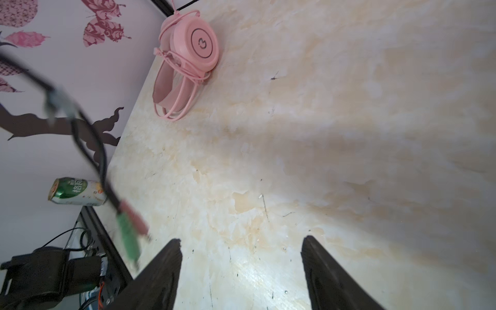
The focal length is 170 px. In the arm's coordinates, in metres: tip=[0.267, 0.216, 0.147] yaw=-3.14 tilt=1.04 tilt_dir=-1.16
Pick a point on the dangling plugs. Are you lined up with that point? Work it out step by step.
Dangling plugs: pixel (129, 231)
Going straight down, the gripper lands at: (306, 240)
Offset right in the image ≈ -0.394 m
Offset up in the image ≈ 0.015 m
Image right, in the arm's axes = (cos(yaw), sin(yaw)) = (cos(-3.14), sin(-3.14)) = (-1.000, -0.002)
Image up, in the arm's axes = (-sin(yaw), cos(yaw)) = (0.002, -1.000)
Move = offset right * image right + offset up * image up = -0.394 * (-1.000, -0.002) + 0.015 * (0.002, -1.000) = (0.394, -0.014) m
Goal = tip + move = (0.267, 0.216) + (0.394, -0.014) = (0.661, 0.202) m
Distance to move = sqrt(0.394^2 + (-0.014)^2) = 0.394 m
Lined up (within 0.02 m)? 0.394 >= 0.02, so no
